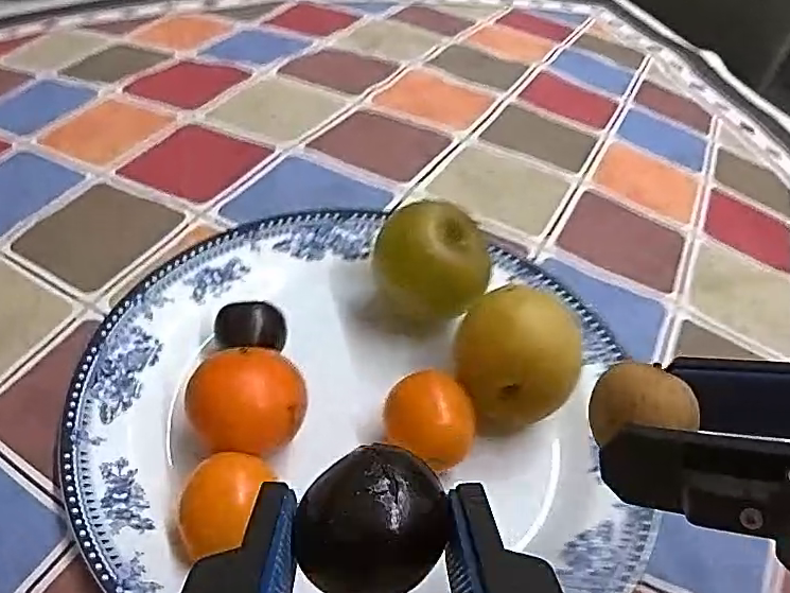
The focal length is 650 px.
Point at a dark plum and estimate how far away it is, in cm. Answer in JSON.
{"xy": [374, 537], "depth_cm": 10.1}
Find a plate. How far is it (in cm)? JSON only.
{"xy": [124, 496], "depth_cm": 19.7}
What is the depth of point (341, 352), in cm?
25.5
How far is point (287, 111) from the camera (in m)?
0.39
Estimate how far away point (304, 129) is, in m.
0.38
